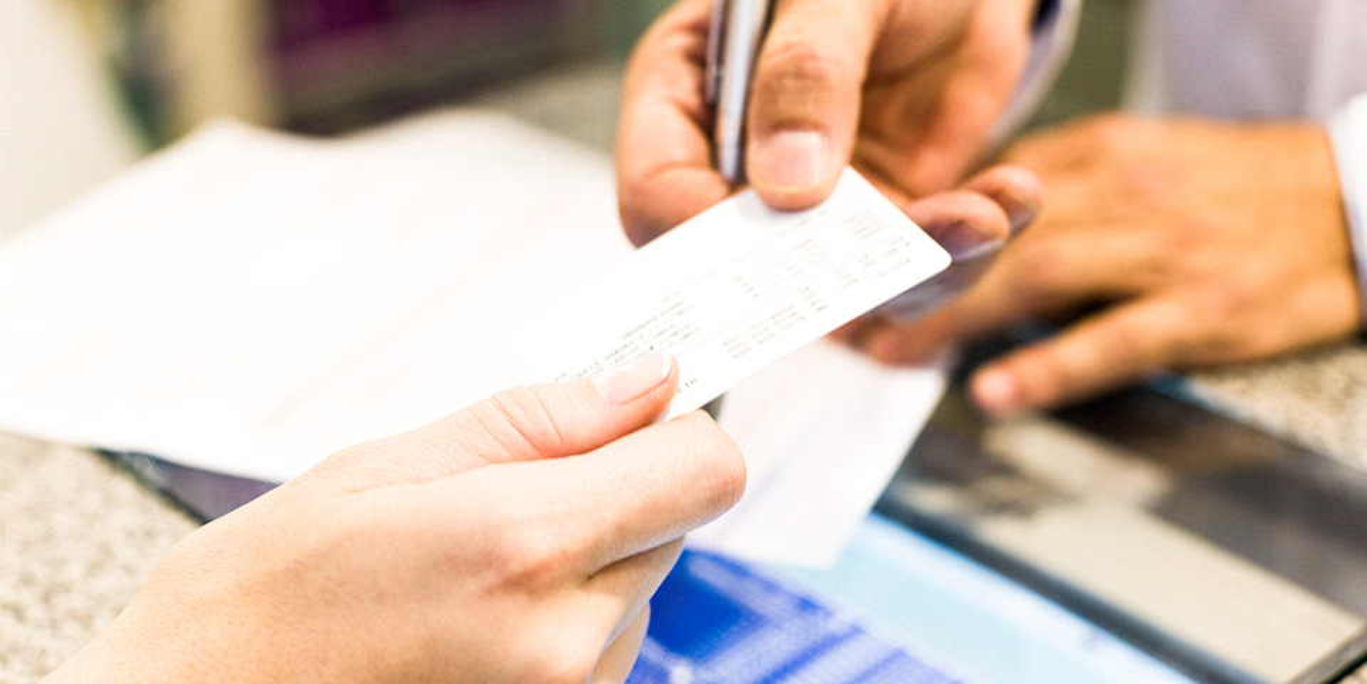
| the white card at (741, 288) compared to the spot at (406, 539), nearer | the spot at (406, 539) |
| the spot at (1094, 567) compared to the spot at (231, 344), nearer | the spot at (1094, 567) |
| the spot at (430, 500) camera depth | 17 cm |
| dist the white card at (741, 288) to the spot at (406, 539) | 8 cm |
